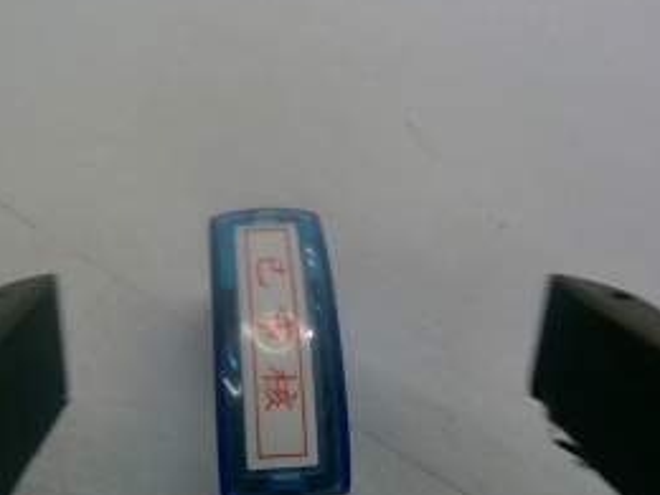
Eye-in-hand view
est. distance the spot at <465, 189> to the blue stamp at <277, 351>: 10.3 cm
the blue stamp at <277, 351> depth estimate: 8.0 cm
additional distance the spot at <597, 270> beyond the spot at <232, 237>: 7.3 cm
the spot at <100, 458> → the spot at <402, 394> length: 7.5 cm
camera depth of the spot at <402, 394>: 13.9 cm
the spot at <100, 458> camera distance: 12.2 cm
extra depth of the spot at <465, 189> over the spot at <351, 371>: 2.7 cm
